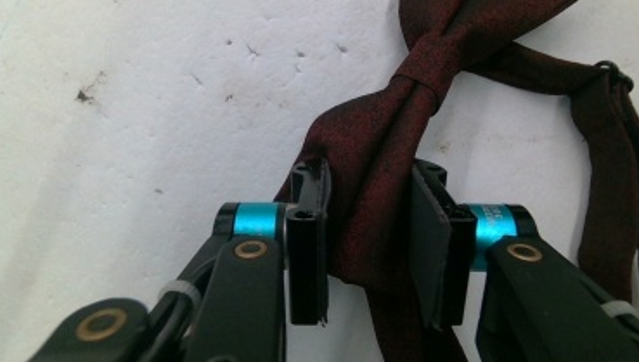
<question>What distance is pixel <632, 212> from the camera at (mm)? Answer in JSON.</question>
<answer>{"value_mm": 104}</answer>
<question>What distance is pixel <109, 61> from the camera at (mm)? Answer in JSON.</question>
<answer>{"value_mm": 130}</answer>
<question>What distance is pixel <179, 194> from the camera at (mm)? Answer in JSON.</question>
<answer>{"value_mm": 119}</answer>
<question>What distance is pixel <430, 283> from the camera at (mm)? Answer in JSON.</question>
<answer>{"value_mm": 78}</answer>
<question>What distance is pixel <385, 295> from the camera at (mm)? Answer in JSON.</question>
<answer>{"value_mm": 91}</answer>
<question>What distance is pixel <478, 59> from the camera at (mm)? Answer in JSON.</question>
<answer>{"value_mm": 116}</answer>
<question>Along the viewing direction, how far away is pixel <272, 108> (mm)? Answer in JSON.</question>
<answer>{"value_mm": 123}</answer>
